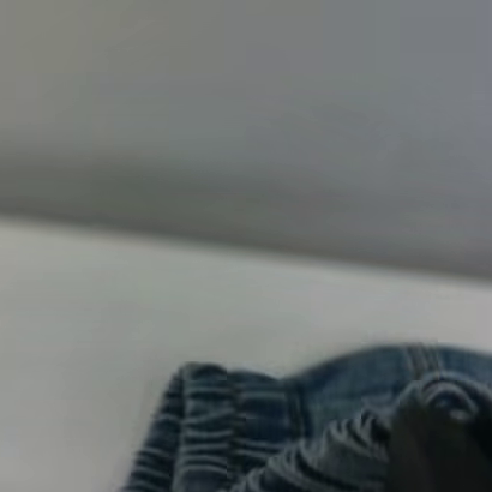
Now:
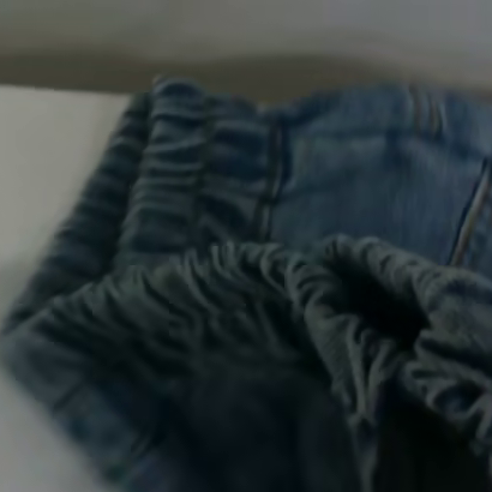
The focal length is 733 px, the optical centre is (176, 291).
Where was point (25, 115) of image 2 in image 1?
[137, 301]
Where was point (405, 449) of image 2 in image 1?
on the gripper
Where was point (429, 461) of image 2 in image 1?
on the gripper
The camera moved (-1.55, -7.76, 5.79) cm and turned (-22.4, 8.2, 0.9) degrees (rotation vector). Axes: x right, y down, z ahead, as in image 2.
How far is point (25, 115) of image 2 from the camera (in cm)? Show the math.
Same point in image 1: (137, 301)
Lens distortion: small
Without the rotation = (137, 301) rotated by (22.4, -8.2, -0.9) degrees = (19, -1)
Shift in y = -1 − 115 = -116 px
Pixels from centre = -1 − 291 = -292 px
Depth = (focal length × move down − pixels from centre × move ahead) / shift = (733 × (-7.76) − (-292) × 5.79) / (-116) = (-5688.08 − (-1690.68)) / (-116) = -3997.4 / (-116) = 34.5 cm
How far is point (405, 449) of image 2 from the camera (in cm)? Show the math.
Same point in image 1: it moves with the camera, so can't triangulate
Depth by eye ≈ 10.9 cm
